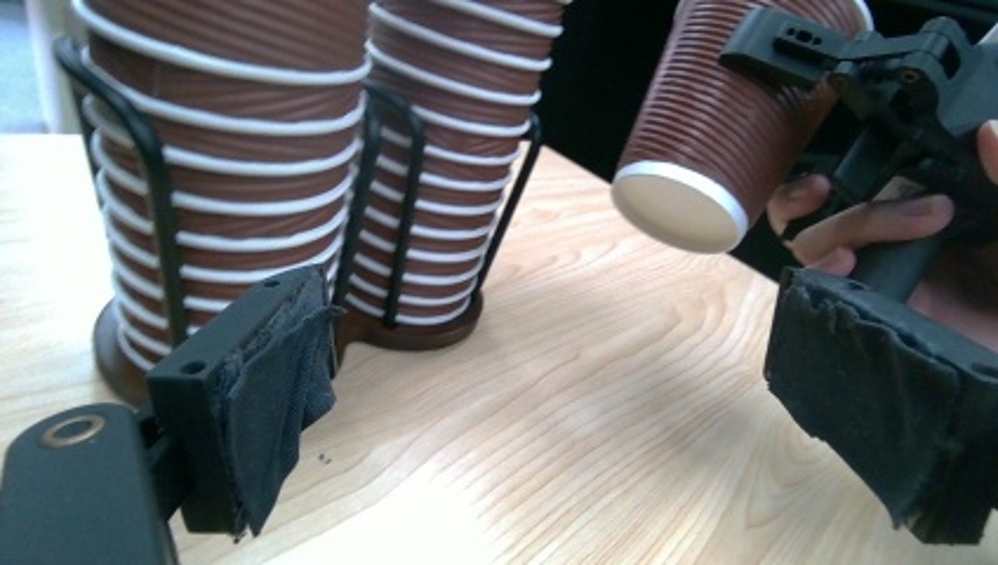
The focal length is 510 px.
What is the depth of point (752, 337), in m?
0.42
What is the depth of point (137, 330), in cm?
19.9
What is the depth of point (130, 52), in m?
0.14
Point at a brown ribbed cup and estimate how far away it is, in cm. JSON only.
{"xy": [721, 133], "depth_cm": 20.5}
